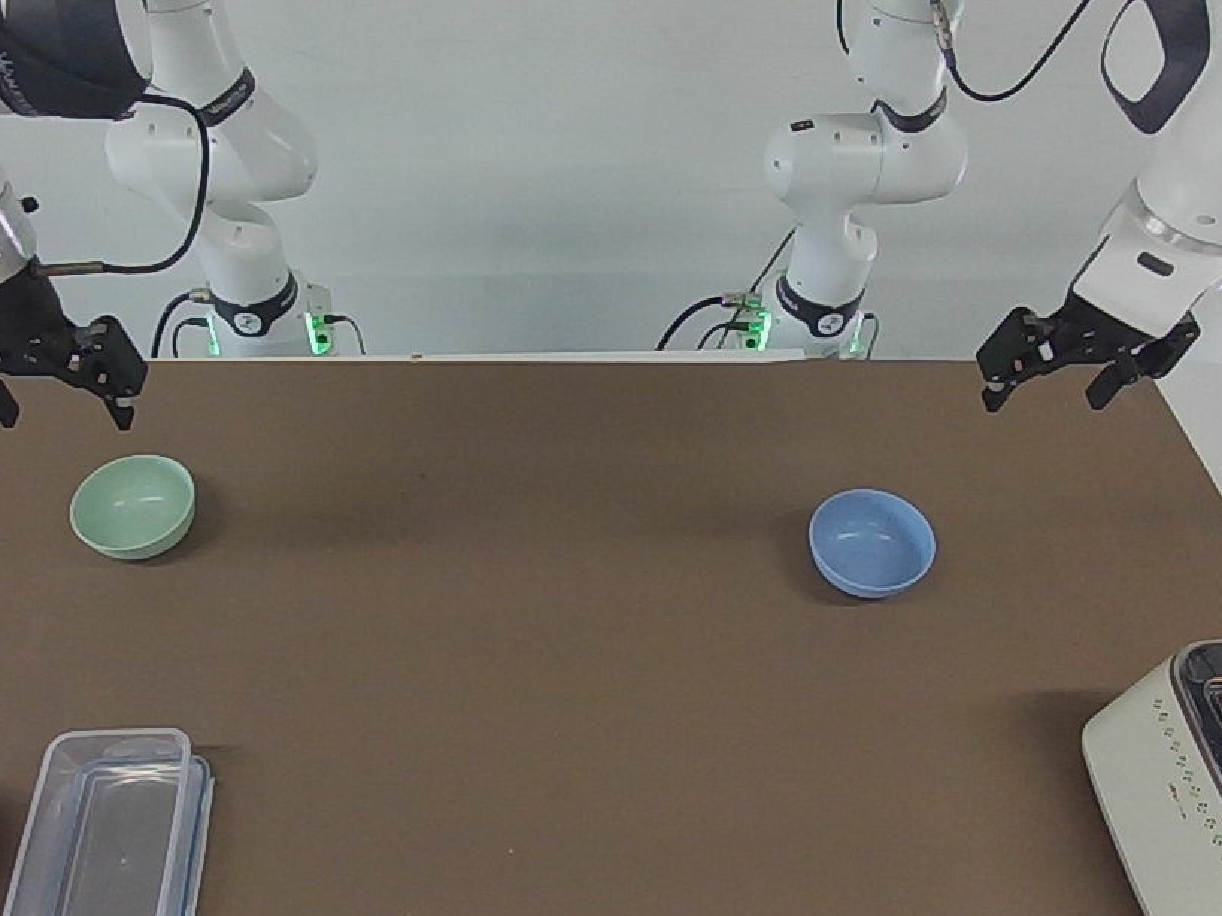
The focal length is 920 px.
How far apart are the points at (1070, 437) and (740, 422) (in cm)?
42.7
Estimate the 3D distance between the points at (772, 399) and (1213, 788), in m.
0.656
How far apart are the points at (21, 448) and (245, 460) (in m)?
0.279
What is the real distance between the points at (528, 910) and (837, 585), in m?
0.490
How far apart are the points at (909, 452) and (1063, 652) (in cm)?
30.3
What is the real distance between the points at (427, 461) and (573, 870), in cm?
52.6
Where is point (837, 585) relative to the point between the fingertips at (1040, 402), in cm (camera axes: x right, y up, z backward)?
-8.8, -16.9, -25.7
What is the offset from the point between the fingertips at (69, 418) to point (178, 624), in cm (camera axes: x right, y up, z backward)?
-1.6, -19.1, -26.2
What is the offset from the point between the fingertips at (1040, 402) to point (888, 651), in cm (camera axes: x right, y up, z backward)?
-4.5, -23.8, -22.0
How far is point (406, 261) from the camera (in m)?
1.854
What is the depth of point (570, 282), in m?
1.928
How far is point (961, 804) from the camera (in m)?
0.899
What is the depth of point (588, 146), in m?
1.677
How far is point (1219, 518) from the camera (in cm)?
111.7
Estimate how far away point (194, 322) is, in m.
1.370
